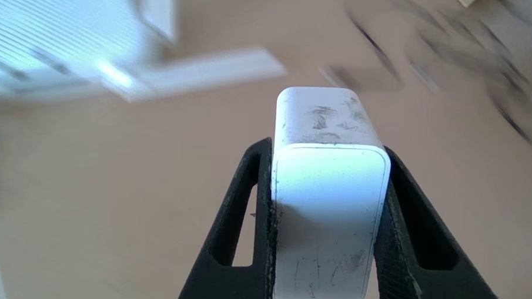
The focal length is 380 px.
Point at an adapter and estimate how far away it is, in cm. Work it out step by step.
Location: (329, 200)
Opposite edges: (271, 196), (383, 202)
Span in pixels = sqrt((383 - 271)^2 + (202 - 196)^2) = 112 px
True span: about 2.9 cm
Depth = focal length * true span / span in pixels = 380 * 2.9 / 112 = 9.8 cm
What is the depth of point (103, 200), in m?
0.32
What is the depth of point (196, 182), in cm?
35.9
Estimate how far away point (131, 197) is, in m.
0.33
